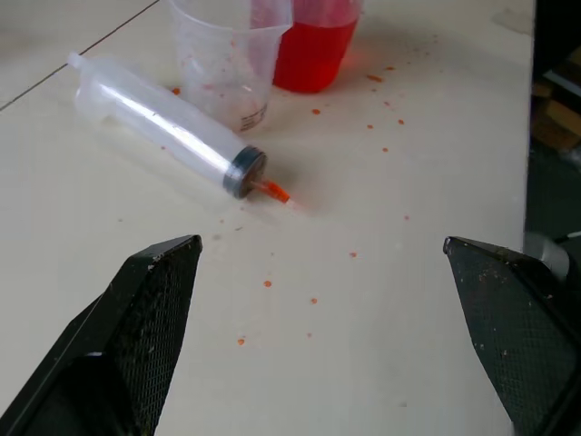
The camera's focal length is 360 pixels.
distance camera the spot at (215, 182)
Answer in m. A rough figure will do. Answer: around 0.24 m
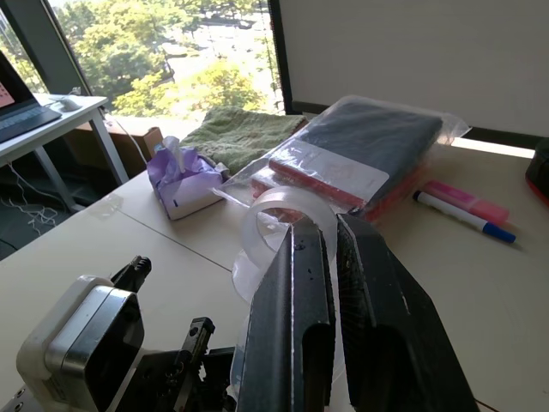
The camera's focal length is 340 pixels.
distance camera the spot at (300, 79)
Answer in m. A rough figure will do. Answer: around 0.84 m
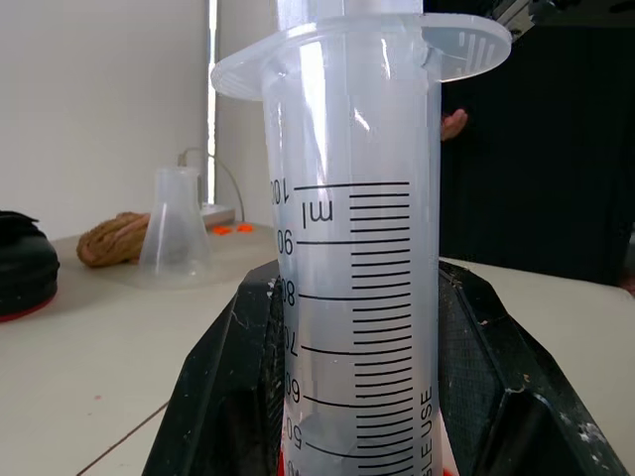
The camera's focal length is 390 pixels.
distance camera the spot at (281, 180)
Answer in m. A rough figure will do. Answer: around 0.08 m
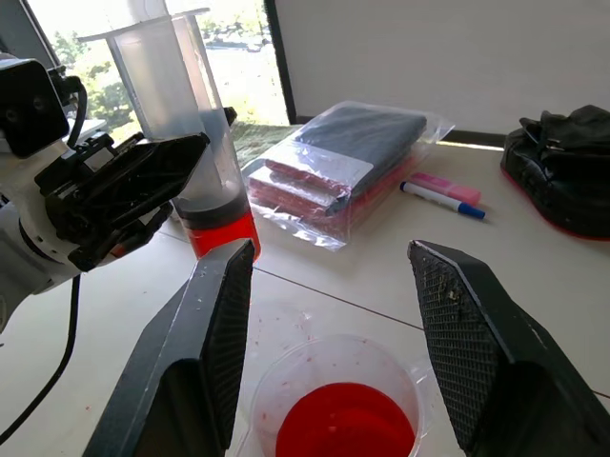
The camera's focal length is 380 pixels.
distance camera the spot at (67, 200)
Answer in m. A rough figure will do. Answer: around 0.18 m
